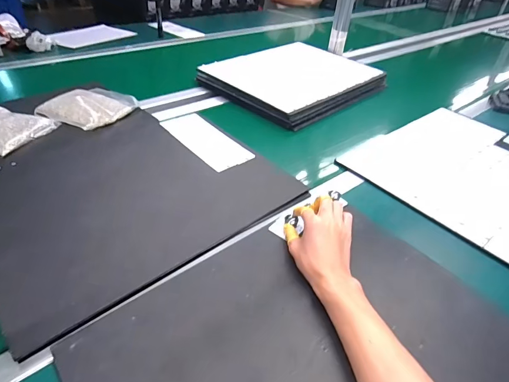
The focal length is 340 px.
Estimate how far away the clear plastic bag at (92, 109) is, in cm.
80.8
